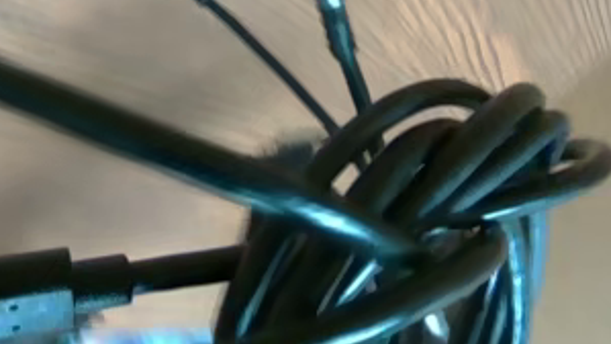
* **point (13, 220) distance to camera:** 396mm
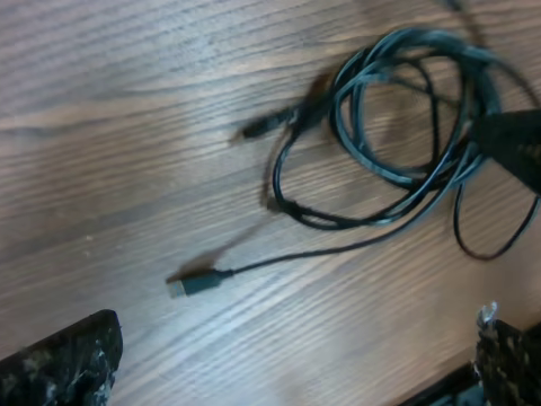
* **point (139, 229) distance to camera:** 264mm
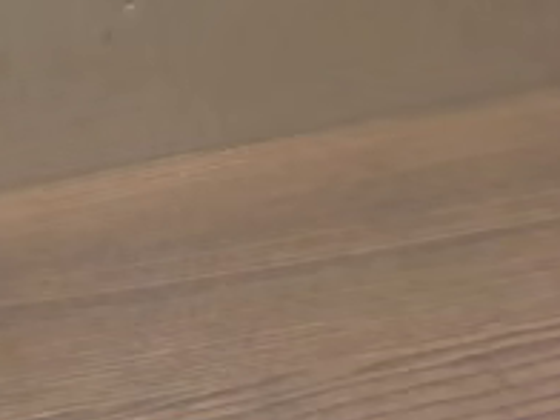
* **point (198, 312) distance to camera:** 460mm
